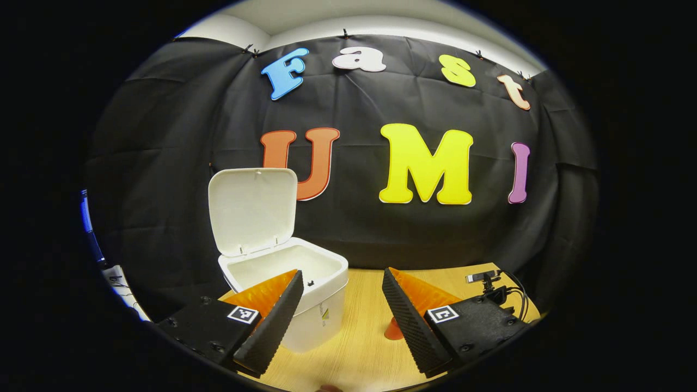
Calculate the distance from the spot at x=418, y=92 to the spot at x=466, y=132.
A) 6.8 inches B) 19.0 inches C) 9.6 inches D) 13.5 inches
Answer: C
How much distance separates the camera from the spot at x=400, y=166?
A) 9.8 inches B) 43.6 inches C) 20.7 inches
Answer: C
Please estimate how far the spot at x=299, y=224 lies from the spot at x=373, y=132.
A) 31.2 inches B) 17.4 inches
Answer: B
